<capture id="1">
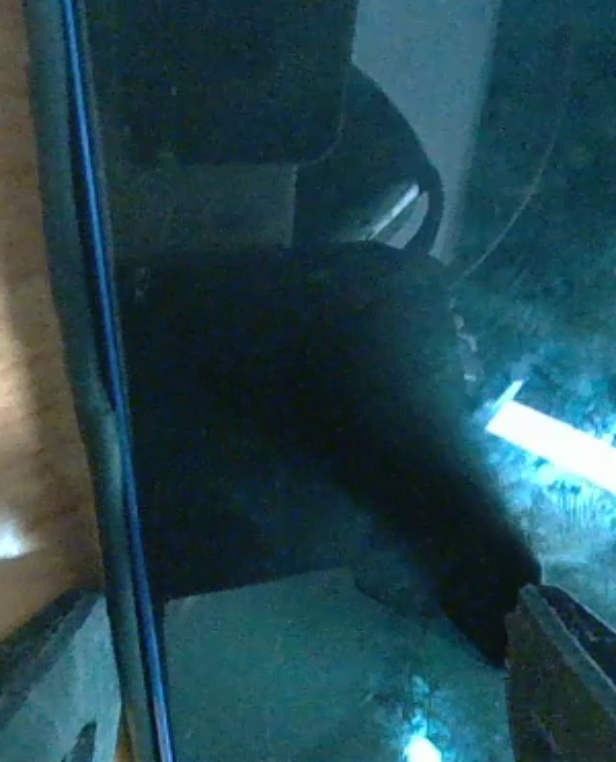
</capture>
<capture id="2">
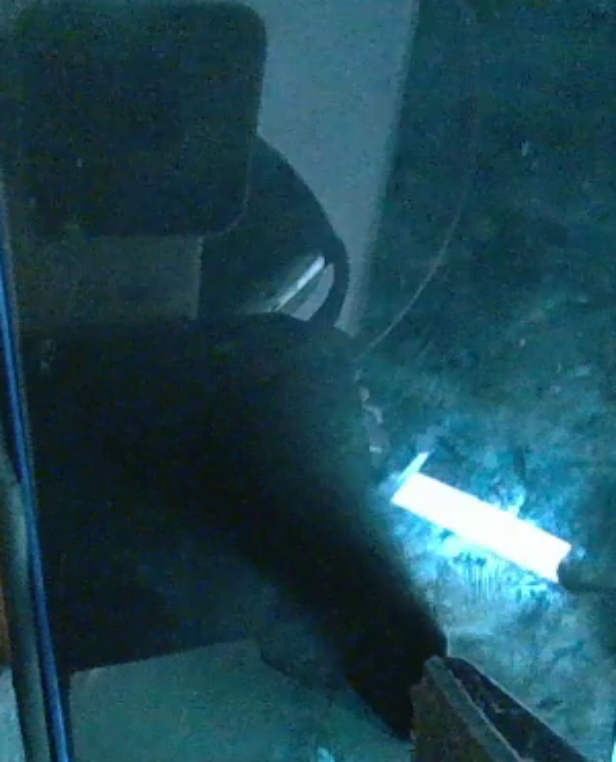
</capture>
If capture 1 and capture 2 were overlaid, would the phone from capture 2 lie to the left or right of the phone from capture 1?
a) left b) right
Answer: a
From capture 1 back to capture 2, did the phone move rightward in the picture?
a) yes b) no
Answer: b
